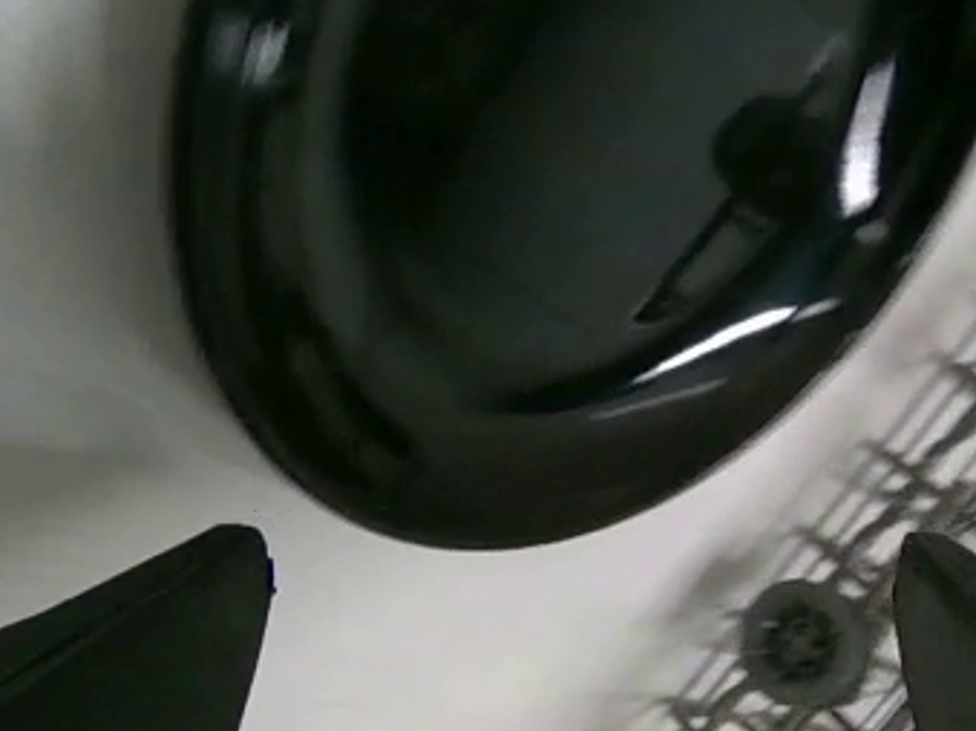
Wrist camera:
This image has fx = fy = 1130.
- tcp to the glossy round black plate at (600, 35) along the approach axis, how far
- About 56 mm.
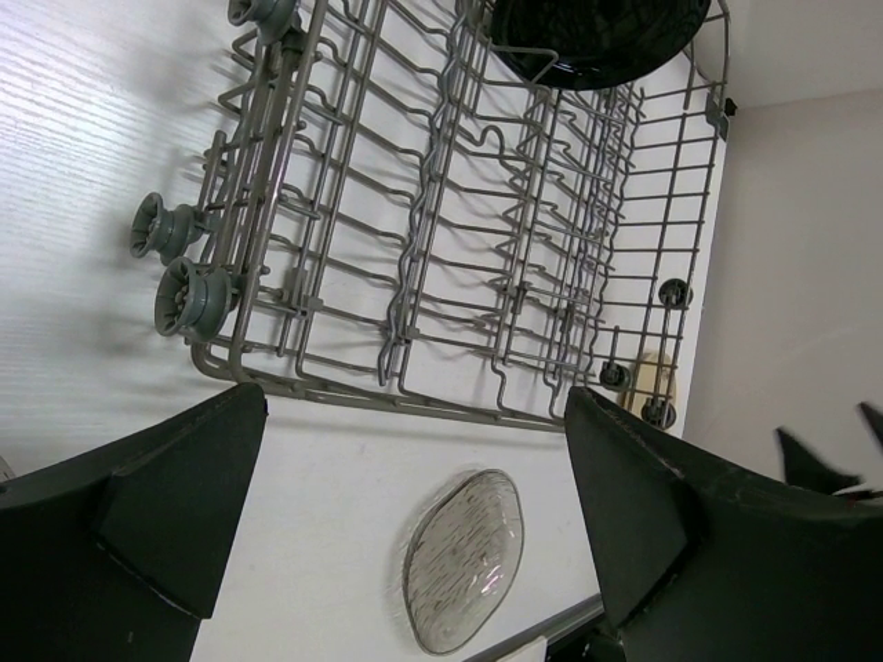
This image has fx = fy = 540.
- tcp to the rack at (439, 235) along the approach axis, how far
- About 232 mm.
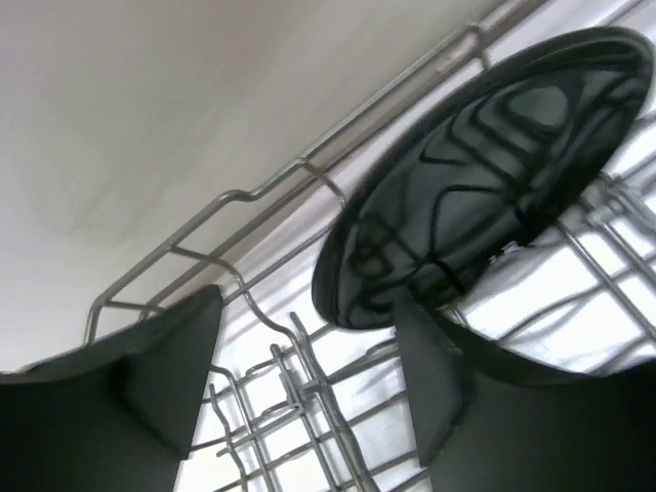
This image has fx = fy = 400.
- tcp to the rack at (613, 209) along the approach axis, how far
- About 61 mm.
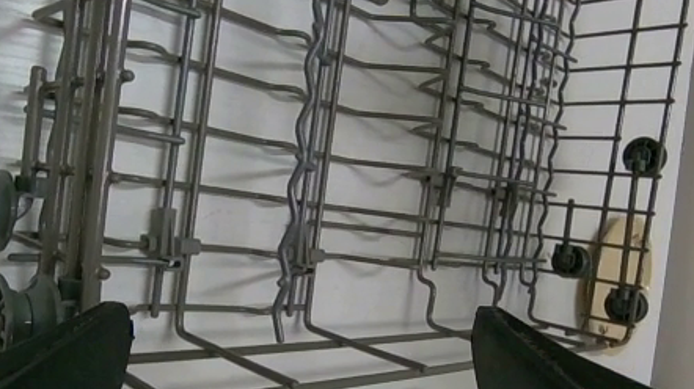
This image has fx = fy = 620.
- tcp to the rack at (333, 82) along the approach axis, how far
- About 217 mm.
